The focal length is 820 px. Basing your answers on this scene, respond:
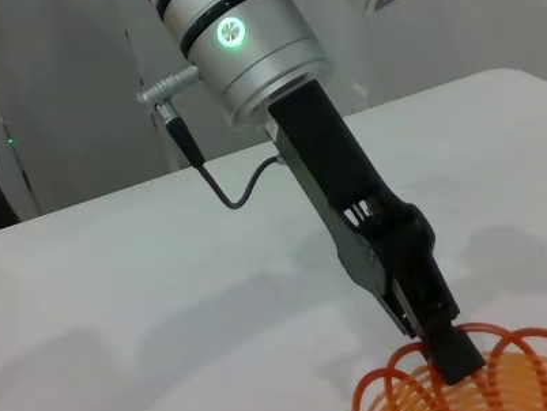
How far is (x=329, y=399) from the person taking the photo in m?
0.439

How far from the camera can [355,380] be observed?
17.64 inches

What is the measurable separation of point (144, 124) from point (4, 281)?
1.195m

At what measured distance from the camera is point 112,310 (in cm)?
54.4

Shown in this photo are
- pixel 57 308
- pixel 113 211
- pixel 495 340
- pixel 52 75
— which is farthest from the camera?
pixel 52 75

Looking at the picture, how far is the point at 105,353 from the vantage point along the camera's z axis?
0.505 meters

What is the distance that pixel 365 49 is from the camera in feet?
4.182

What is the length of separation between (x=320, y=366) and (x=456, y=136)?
286 millimetres

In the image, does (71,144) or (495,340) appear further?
(71,144)

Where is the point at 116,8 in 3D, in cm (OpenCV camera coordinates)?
(-31.5, -39.5, 163.0)

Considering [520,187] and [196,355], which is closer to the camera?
[196,355]

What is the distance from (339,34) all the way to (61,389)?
1.003m

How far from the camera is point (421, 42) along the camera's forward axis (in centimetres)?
107.4

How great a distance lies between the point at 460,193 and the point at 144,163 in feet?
4.260

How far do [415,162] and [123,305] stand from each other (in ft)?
0.837

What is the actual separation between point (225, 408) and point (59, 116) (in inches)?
54.06

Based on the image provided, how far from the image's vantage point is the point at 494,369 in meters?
0.378

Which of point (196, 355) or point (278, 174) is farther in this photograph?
point (278, 174)

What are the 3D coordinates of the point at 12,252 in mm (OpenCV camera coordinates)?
(-204, 37, 638)

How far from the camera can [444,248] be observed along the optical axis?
54.2 cm

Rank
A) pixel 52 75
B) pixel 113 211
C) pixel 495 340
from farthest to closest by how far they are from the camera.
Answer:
pixel 52 75 → pixel 113 211 → pixel 495 340

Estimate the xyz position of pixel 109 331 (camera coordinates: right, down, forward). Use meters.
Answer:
(-0.105, 0.080, 0.525)

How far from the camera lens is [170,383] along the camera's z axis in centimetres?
47.1
